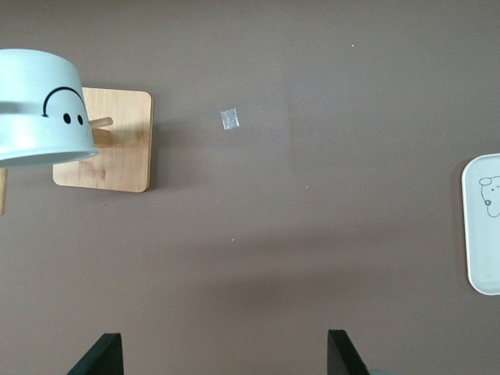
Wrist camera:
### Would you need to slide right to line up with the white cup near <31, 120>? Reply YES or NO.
NO.

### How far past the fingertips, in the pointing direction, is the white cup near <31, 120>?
The remaining forward travel before the fingers are even with the white cup near <31, 120> is 129 millimetres.

